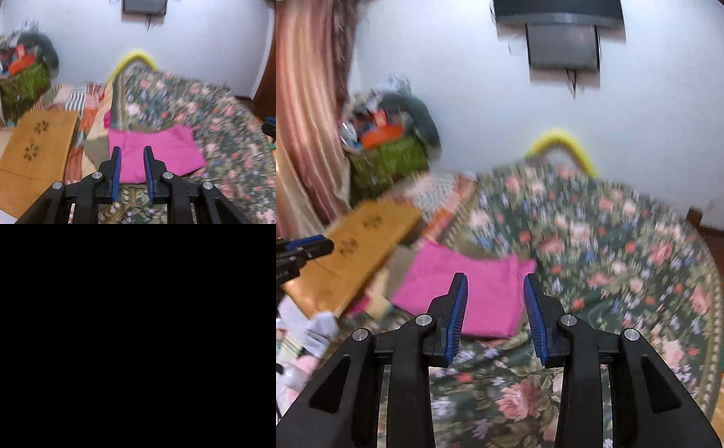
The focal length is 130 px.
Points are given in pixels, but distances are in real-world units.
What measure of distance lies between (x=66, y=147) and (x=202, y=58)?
1.606 m

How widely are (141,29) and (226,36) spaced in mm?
1090

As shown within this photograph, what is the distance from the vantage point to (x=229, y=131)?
0.388m

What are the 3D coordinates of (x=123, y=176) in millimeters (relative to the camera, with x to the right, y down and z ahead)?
(-34, 160, 296)

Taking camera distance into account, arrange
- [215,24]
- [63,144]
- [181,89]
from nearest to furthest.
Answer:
[63,144] < [181,89] < [215,24]

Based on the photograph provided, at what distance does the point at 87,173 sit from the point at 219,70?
1.861m

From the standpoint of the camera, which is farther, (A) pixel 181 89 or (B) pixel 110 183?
(A) pixel 181 89

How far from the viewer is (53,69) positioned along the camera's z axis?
1.217 meters

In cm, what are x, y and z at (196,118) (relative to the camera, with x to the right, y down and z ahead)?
(24.9, 2.7, 51.3)

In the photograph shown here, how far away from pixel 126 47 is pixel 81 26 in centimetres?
51.7

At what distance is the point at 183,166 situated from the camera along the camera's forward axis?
30.4cm

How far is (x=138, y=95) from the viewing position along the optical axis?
1.841ft

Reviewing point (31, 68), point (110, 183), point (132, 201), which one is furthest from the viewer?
point (31, 68)

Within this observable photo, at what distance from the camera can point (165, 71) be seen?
1.437 meters

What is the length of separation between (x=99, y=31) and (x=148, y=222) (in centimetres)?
141.5

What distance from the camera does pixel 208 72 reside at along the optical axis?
147.9 cm

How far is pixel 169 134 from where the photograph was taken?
1.310 feet

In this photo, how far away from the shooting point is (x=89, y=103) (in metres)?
0.717

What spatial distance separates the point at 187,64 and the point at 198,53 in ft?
0.654

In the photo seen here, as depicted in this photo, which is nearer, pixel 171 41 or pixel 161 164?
pixel 161 164

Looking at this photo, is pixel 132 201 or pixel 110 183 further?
pixel 132 201

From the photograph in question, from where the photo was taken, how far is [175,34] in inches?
46.14

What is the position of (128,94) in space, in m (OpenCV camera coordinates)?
(-0.039, -0.074, 0.562)
